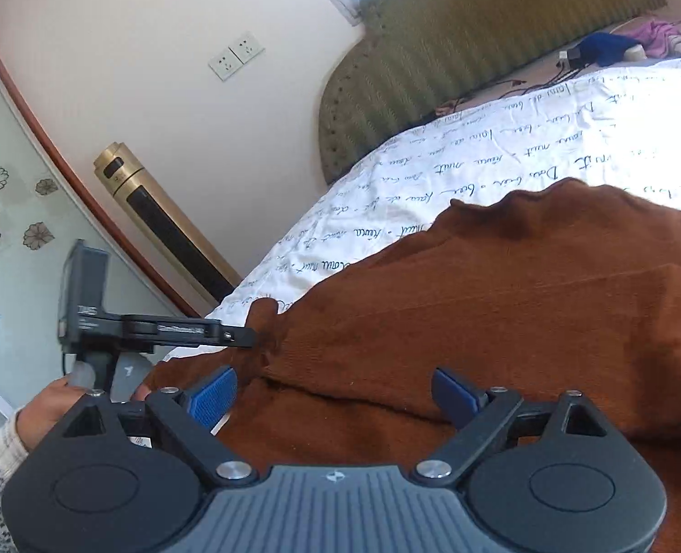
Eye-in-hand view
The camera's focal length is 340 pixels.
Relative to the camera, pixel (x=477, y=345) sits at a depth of 21 cm.
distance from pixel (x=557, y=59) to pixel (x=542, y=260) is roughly 106 cm
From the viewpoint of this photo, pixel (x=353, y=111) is 96 cm away.
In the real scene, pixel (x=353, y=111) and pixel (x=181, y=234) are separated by 63 cm, point to point.
